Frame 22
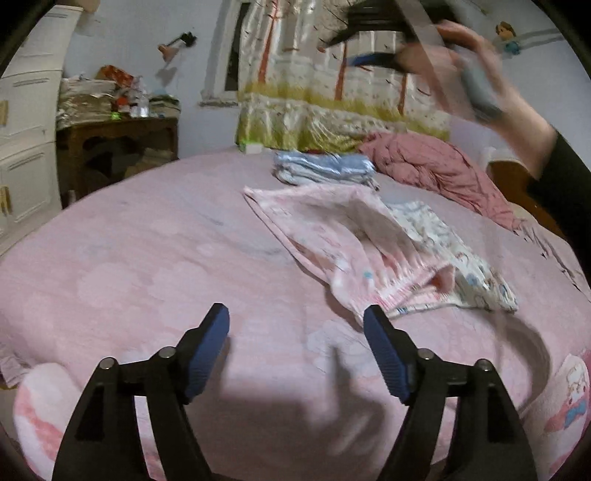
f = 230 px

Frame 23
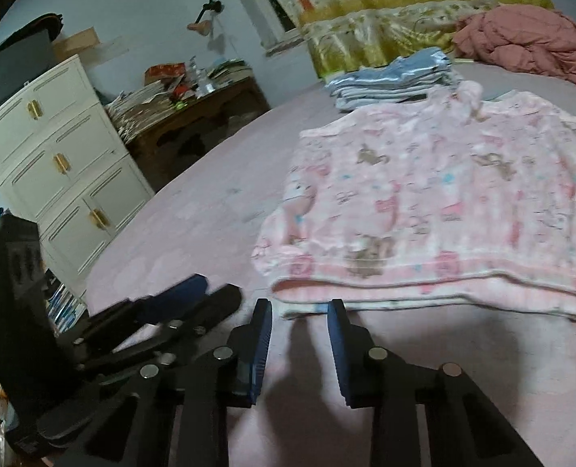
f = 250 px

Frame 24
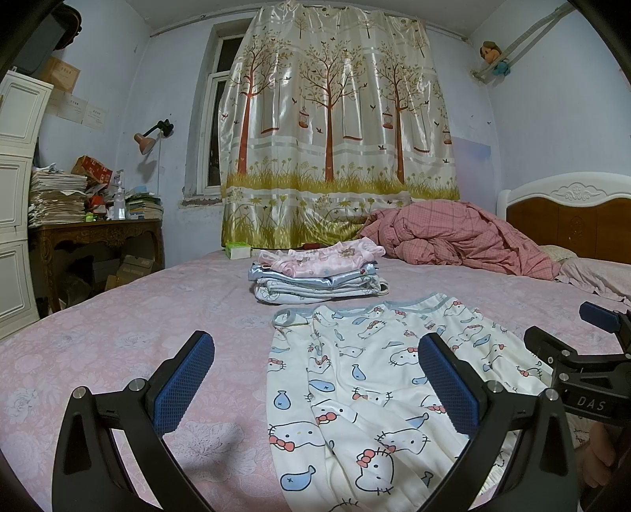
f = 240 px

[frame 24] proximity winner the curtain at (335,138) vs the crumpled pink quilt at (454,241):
the crumpled pink quilt
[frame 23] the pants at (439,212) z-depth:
0.134 m
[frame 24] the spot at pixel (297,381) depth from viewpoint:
0.235 m
